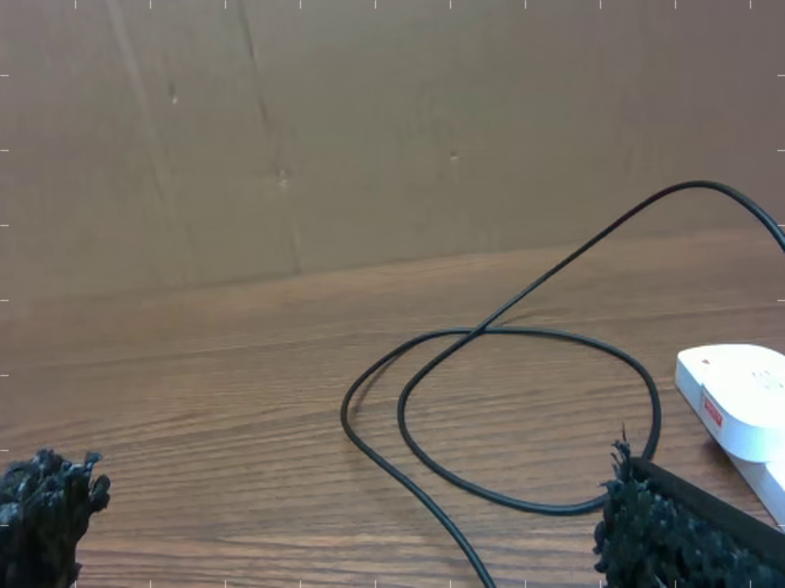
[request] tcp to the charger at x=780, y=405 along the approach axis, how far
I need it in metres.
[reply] about 0.145 m
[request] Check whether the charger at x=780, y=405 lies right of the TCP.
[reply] yes
